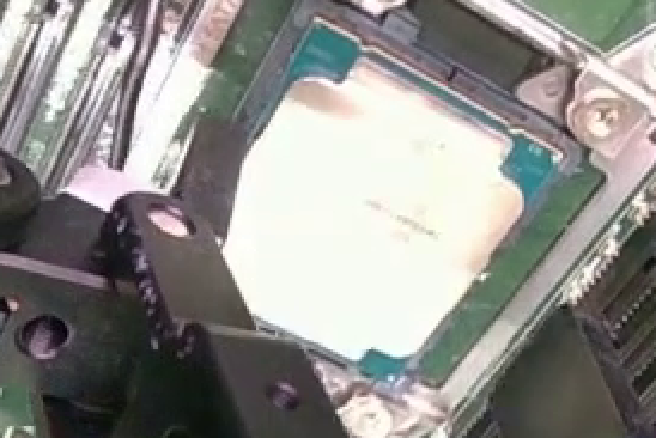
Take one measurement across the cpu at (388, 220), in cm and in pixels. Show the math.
Actual span ≈ 4.5 cm
Opposite edges: (252, 145), (485, 274)
Span in the image = √((485 - 252)² + (274 - 145)²) = 266 px
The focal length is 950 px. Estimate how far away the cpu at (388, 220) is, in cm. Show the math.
Depth = focal length · actual span / span in the image = 950 · 4.5 / 266 = 16.1 cm
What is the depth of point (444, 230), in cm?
15.6
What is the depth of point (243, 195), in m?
0.153
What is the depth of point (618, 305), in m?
0.171
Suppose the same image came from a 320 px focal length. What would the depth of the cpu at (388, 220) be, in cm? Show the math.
Depth = focal length · actual span / span in the image = 320 · 4.5 / 266 = 5.4 cm
